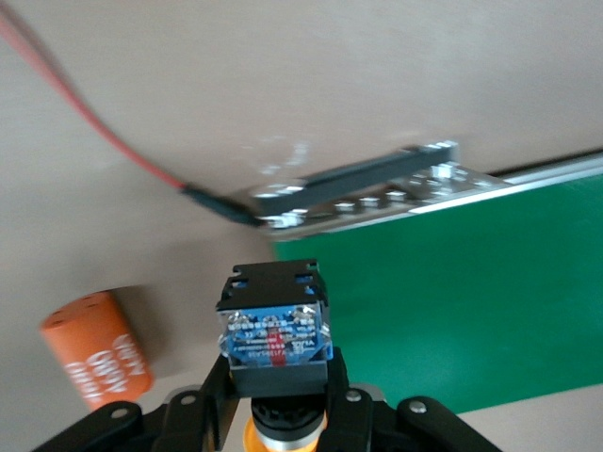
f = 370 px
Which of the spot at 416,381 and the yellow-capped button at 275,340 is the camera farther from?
The spot at 416,381
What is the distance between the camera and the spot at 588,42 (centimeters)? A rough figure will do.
About 24 cm
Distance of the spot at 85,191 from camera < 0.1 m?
No
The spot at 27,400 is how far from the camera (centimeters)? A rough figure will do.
About 30 cm
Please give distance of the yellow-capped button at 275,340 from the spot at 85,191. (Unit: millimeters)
About 199 mm
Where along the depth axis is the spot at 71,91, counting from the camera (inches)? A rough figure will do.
About 9 in
